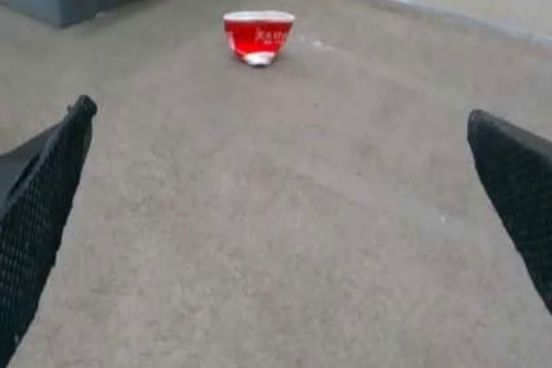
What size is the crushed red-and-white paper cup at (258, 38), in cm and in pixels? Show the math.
Real span ≈ 13.1 cm
Edges: (228, 38), (286, 38)
Span in the image = 286 − 228 = 58 px
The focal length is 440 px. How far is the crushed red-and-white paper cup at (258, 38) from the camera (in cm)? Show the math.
Distance = focal length × real span / span in the image = 440 × 13.1 / 58 = 99.4 cm
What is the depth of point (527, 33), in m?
1.262
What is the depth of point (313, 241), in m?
0.606
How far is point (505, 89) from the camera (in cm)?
99.7
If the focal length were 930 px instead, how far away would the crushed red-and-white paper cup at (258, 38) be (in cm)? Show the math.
Distance = focal length × real span / span in the image = 930 × 13.1 / 58 = 210.1 cm
